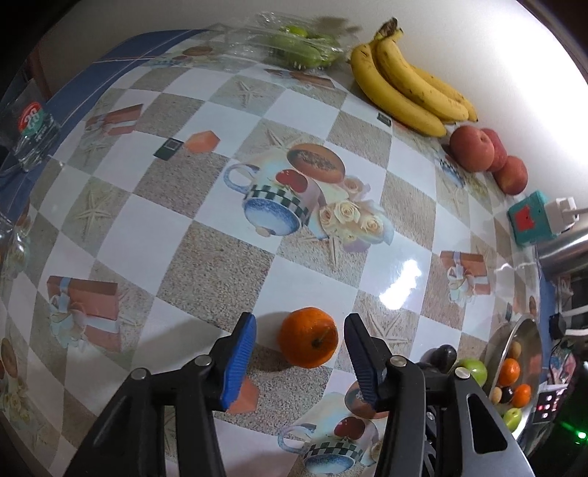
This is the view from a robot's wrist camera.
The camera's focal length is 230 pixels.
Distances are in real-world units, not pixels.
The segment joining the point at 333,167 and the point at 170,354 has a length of 0.197 m.
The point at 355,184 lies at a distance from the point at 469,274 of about 0.161 m.
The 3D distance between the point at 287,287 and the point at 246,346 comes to 0.060 m.
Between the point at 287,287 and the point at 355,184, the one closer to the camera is the point at 287,287.
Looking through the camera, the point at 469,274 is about 0.197 m away.
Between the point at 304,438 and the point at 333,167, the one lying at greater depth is the point at 333,167.
